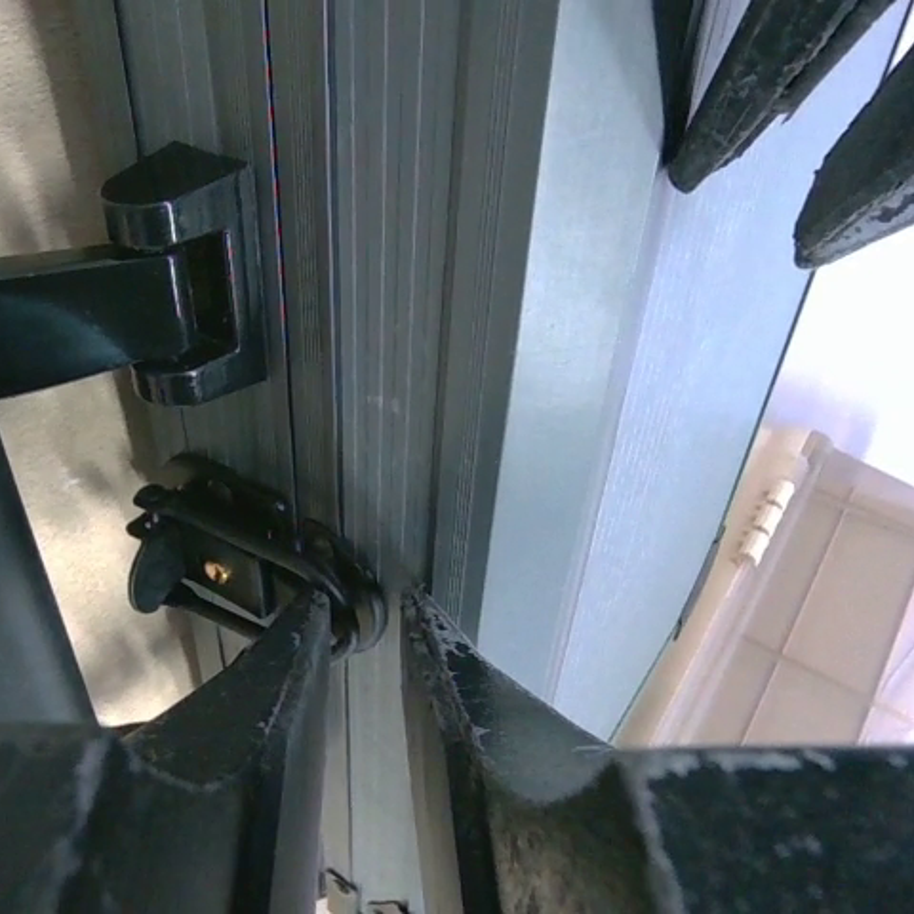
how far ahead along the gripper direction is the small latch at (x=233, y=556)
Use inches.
Around 0.6 in forward.

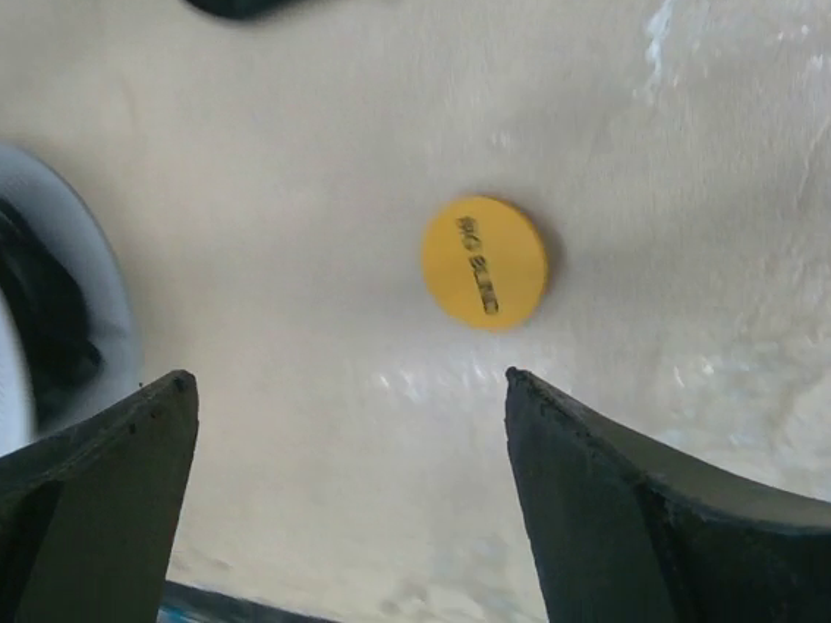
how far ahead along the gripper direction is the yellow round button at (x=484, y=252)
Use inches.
Around 3.0 in forward.

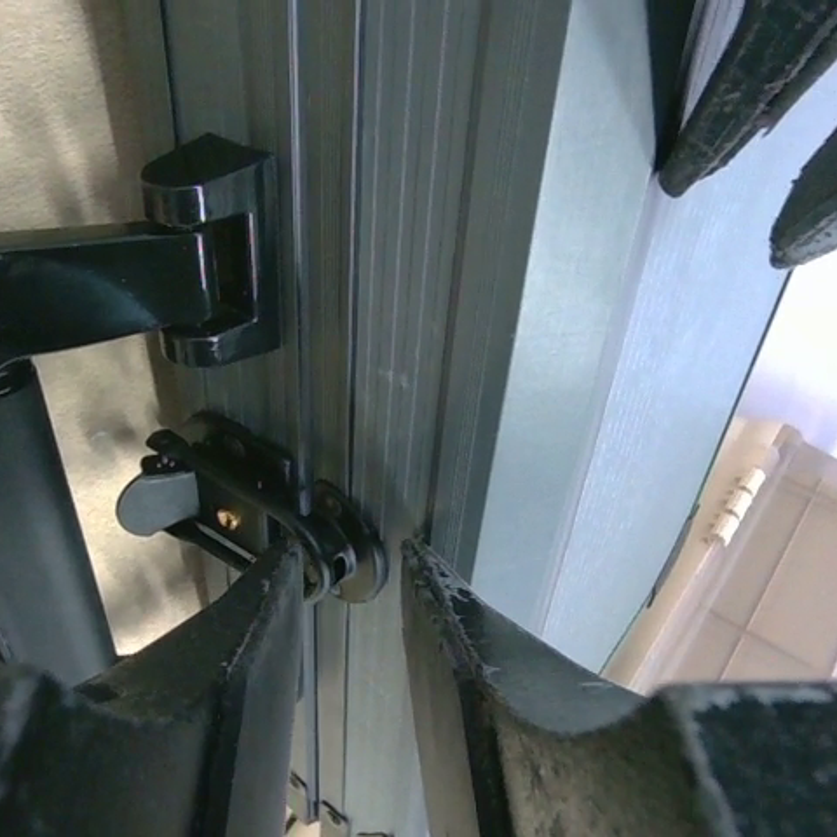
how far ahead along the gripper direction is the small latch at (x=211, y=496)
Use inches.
Around 1.0 in forward.

